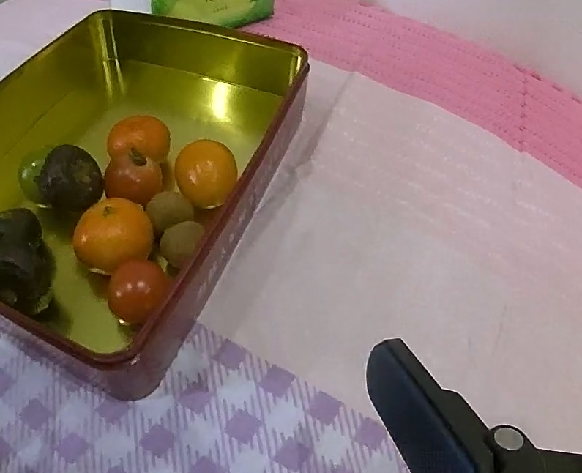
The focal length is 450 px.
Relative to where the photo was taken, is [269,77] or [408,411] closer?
[408,411]

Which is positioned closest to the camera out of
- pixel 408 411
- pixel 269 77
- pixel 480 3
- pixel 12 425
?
pixel 408 411

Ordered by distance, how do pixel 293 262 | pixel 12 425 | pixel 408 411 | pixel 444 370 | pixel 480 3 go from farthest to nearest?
pixel 480 3, pixel 293 262, pixel 444 370, pixel 12 425, pixel 408 411

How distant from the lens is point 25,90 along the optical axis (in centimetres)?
25.7

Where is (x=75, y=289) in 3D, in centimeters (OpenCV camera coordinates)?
(-11.0, 2.9, 21.3)

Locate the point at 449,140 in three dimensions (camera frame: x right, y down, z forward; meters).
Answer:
(0.123, -0.068, 0.323)

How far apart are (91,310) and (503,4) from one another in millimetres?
456

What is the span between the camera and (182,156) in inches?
9.56

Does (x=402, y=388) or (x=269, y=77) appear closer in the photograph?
(x=402, y=388)

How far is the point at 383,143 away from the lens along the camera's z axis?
31.1 cm

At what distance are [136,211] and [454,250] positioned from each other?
0.18m

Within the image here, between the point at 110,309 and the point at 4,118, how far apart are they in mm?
163

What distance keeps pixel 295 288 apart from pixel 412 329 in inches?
2.60

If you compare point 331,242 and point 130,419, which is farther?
point 331,242

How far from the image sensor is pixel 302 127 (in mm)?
310

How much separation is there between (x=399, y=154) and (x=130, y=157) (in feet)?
0.59

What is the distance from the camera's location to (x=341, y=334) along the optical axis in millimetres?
222

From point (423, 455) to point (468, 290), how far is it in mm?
180

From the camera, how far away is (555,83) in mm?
406

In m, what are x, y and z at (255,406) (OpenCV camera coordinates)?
(-0.013, 0.076, 0.193)

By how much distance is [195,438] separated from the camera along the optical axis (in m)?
0.18

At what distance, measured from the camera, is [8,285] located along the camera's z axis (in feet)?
0.58

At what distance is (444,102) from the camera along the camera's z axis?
1.160ft
